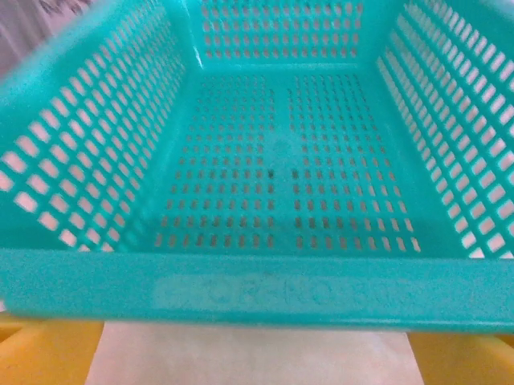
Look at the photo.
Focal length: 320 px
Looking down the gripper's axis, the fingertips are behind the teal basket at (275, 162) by 16.7 centimetres.
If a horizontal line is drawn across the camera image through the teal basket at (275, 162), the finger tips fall below it.
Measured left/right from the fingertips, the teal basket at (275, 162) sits 1.7 centimetres right.
